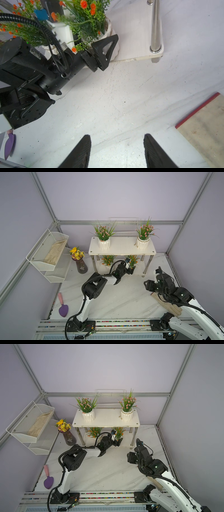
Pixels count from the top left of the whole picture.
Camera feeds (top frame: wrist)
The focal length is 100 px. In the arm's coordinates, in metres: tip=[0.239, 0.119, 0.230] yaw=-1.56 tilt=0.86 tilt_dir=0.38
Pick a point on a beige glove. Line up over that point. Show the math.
Beige glove: pixel (218, 131)
Spot straight below the gripper: (144, 126)
Offset right in the image ~ 0.164 m
Offset up in the image ~ -0.004 m
Image right, in the arm's axes = (cos(yaw), sin(yaw)) = (cos(-1.56), sin(-1.56)) = (0.011, -1.000)
Image up, in the arm's axes = (-sin(yaw), cos(yaw)) = (1.000, 0.011)
Move = offset right * image right + offset up * image up = 0.164 * (0.011, -1.000) + (-0.004) * (1.000, 0.011) = (-0.002, -0.164) m
New position = tip + move = (0.239, 0.119) + (-0.002, -0.164) = (0.237, -0.045) m
Length of the move = sqrt((-0.002)**2 + (-0.164)**2) = 0.164 m
Lined up before moving (within 0.02 m)? 0.164 >= 0.02, so no
